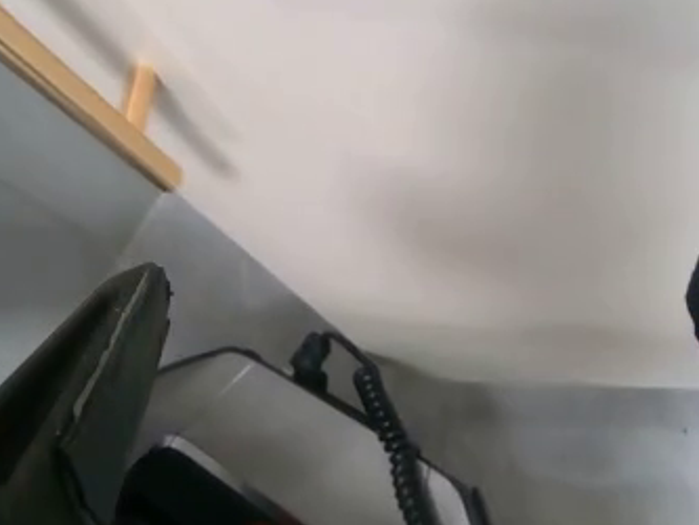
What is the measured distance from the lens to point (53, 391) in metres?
0.092

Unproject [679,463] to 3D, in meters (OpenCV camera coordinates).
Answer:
(0.327, 0.199, 0.656)

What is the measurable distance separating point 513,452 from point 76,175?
2.049 feet

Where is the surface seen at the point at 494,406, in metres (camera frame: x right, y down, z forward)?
(0.160, 0.158, 0.742)

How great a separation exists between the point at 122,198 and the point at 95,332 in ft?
2.964

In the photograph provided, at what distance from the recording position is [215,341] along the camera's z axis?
0.900 m

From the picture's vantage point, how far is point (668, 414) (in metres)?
0.667

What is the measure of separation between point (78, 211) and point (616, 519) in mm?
742

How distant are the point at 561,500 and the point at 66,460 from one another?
0.696 metres

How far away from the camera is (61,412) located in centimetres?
8.8

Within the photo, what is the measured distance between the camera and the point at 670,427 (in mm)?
666

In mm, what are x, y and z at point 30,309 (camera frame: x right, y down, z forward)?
(-424, 64, 934)

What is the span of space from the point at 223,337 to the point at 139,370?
801 mm

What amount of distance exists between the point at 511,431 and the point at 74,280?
621 mm

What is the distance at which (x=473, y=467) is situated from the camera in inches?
29.07

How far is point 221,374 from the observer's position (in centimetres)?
63.6

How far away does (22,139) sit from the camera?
2.627ft

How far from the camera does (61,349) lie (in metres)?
0.098
